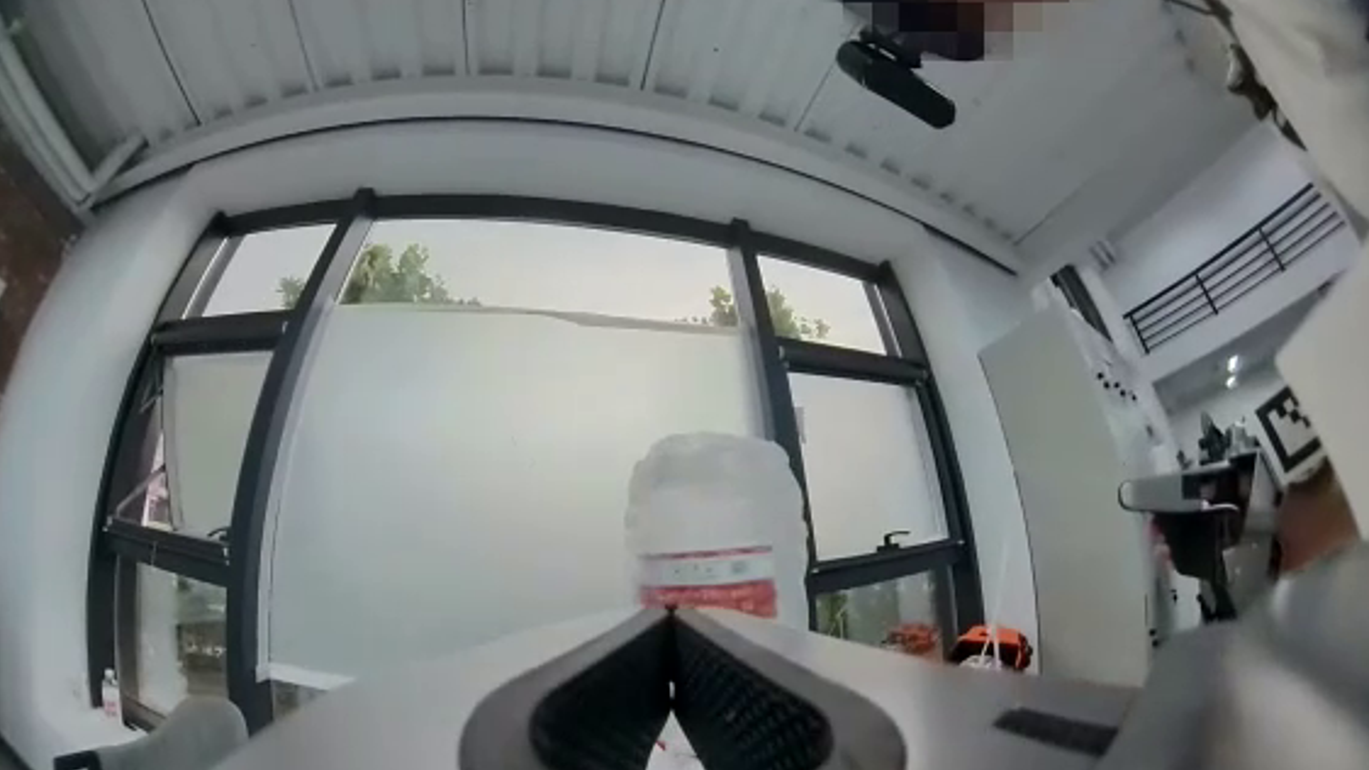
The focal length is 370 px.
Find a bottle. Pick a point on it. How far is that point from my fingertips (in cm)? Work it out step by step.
Where the fingertips would meet: at (684, 598), depth ≈ 11.0 cm
Bottle: at (714, 520), depth ≈ 46.2 cm
Forward = object depth - fingertip depth = 46.2 - 11.0 = 35.2 cm
Right of the fingertips ≈ 6.4 cm
Down from the fingertips ≈ 6.3 cm
Distance = sqrt(forward^2 + right^2 + down^2) = sqrt(35.2^2 + 6.4^2 + 6.3^2) = 36.3 cm
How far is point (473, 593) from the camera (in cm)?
90.8
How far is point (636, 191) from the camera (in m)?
1.370
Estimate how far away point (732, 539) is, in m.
0.459
